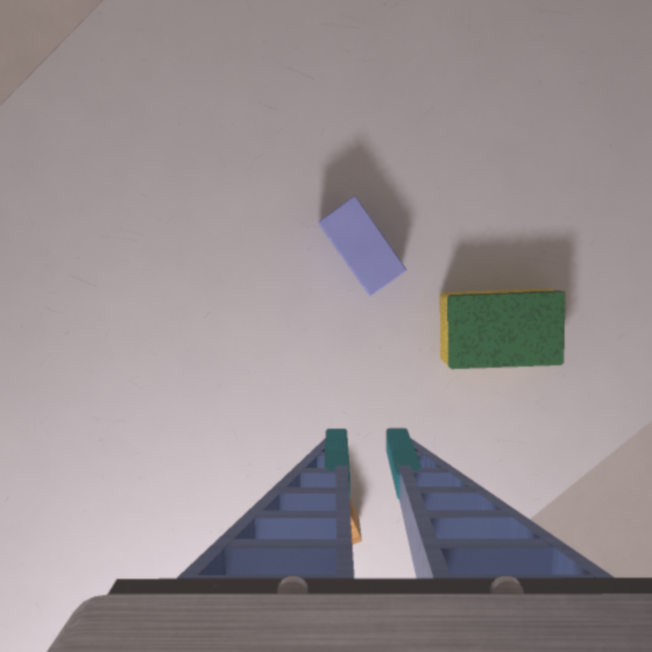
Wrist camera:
Operator: Guess how far the block at pixel (362, 246) is from the lens.
Robot: I'd say 43.2 centimeters.
Operator: Say how far the sponge at pixel (502, 328) is from the block at pixel (362, 246).
Robot: Roughly 13.5 centimeters in a straight line.
Operator: How far into the scene is the surface at (153, 108), counting from the camera?
Robot: Around 45.6 centimeters.
Operator: What's the spatial distance between the surface at (578, 160) and the surface at (82, 560)?
Robot: That's roughly 59.0 centimeters.
Operator: How far into the scene is the sponge at pixel (502, 328), counting from the camera?
Robot: Approximately 44.0 centimeters.
